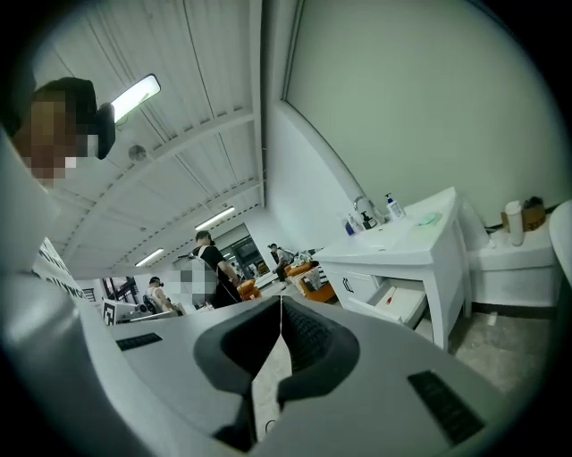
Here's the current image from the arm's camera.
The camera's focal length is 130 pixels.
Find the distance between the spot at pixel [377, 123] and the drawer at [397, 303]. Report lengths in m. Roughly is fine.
1.1 m.
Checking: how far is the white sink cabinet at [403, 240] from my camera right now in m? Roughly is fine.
0.4 m.
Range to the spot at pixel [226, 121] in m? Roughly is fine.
1.4 m.
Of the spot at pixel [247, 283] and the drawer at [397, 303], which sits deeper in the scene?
The spot at pixel [247, 283].
